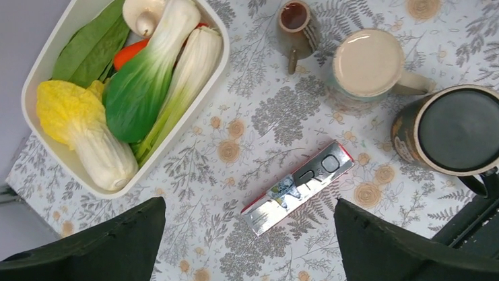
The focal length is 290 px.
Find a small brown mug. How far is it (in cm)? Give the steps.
Pixel: (298, 25)
Edge pixels: (278, 39), (319, 33)
Size in the image = √((319 − 278)² + (39 − 33)²) = 41 px
Physical size ≈ 5.8 cm
Depth = focal length × physical size ÷ size in the image = 290 × 5.8 ÷ 41 = 41.0 cm
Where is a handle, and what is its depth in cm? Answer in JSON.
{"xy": [413, 84], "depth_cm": 35.5}
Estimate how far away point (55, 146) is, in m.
0.50
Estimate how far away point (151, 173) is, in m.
0.55
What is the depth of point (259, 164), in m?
0.49
